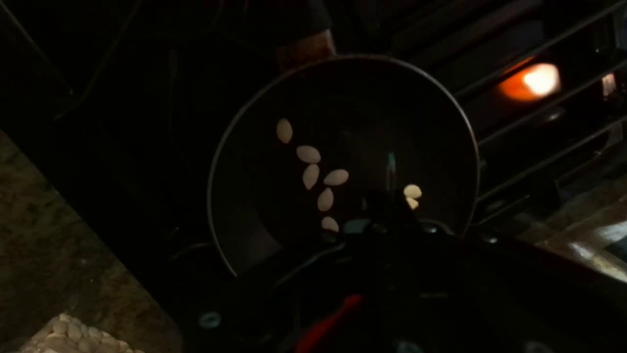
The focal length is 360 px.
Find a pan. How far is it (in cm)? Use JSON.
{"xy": [353, 121], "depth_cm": 28.1}
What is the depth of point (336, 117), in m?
0.277
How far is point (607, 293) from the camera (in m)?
0.094
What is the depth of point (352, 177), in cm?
29.2
